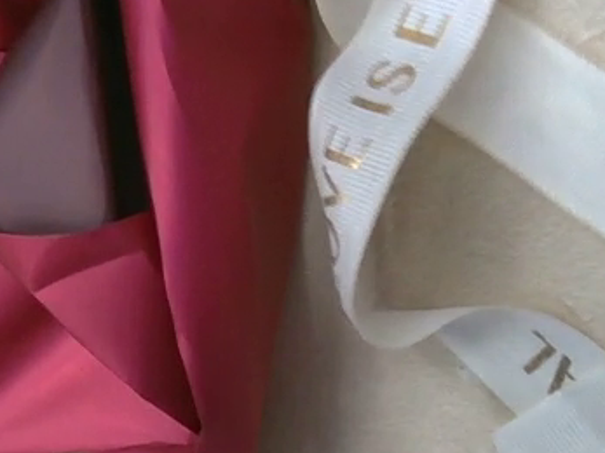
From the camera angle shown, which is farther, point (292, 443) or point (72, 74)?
point (292, 443)

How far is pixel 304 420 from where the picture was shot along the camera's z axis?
0.654 feet

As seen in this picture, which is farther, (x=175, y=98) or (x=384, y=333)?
(x=384, y=333)

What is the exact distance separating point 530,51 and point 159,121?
0.072 meters

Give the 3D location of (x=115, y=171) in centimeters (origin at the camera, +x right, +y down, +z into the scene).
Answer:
(-3.5, -1.0, 14.2)

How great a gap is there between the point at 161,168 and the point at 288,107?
37 millimetres

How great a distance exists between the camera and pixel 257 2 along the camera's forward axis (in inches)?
5.97

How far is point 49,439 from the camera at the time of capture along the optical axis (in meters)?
0.170

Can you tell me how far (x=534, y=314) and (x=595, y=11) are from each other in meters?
0.059

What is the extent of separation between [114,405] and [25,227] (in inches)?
1.70

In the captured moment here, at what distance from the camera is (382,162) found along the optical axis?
0.139 meters

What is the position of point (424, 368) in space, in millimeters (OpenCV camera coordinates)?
(28, 33, 176)

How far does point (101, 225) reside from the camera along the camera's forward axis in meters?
0.139

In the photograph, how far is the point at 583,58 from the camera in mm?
146

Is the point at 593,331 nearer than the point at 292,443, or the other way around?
the point at 593,331

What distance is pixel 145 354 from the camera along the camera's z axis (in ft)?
0.483

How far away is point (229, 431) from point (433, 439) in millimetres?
51

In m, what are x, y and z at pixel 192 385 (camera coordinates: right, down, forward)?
(-0.023, 0.032, 0.151)

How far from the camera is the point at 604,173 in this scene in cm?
14.7

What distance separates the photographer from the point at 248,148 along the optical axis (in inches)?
6.00

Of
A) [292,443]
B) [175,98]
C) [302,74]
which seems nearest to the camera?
[175,98]

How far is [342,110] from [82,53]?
4.9 centimetres

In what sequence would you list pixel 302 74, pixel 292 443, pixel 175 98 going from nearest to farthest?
1. pixel 175 98
2. pixel 302 74
3. pixel 292 443
